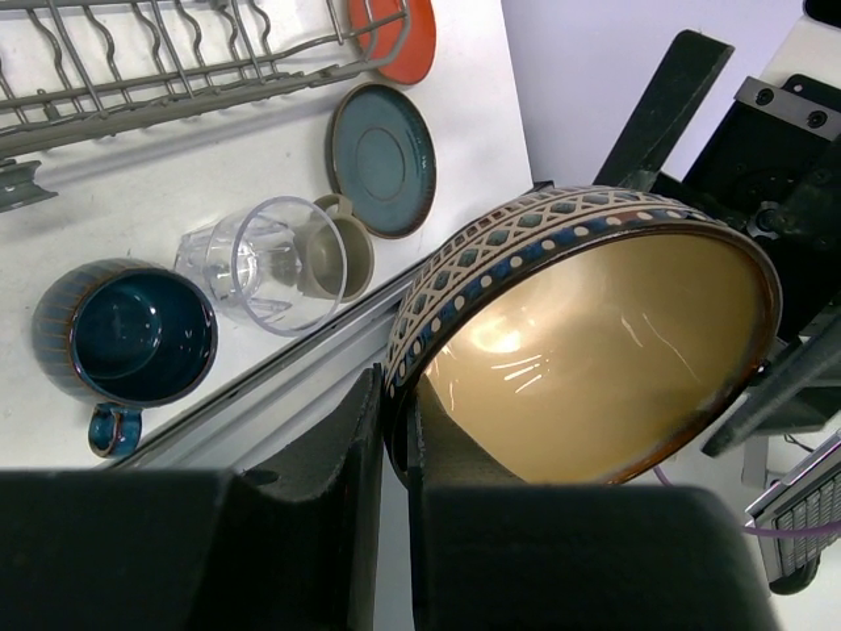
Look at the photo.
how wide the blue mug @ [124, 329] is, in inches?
about 3.4 in
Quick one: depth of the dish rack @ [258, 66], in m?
about 0.369 m
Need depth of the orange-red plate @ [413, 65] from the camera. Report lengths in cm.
about 50.1 cm
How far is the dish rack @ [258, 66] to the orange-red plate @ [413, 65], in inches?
about 7.2 in
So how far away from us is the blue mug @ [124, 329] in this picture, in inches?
about 12.3 in
